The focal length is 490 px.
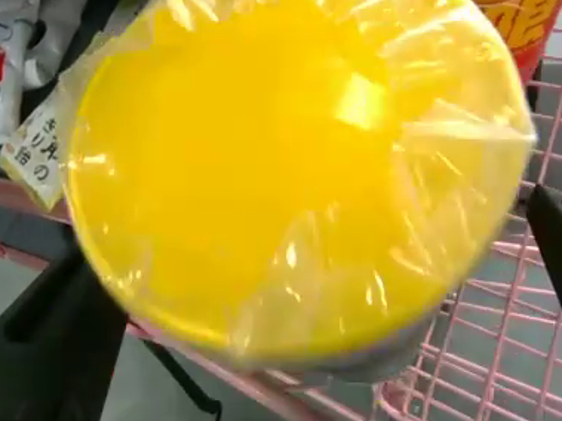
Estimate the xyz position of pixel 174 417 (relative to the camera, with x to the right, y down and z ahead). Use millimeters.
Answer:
(-208, 405, 954)

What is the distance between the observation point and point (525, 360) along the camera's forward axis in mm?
791

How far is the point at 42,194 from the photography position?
1.678 feet

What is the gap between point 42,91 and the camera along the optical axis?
0.61 meters

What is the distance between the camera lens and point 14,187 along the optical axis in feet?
1.90

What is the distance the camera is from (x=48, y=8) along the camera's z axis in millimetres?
628

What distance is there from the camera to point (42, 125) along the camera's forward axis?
55.0 cm

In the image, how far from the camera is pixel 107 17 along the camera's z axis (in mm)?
647

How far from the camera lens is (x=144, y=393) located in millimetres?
995

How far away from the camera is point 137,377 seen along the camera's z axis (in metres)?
1.01

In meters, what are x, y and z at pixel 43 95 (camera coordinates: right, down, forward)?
(-0.287, -0.139, 0.603)

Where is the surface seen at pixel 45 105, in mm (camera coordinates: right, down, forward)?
(-264, -117, 558)
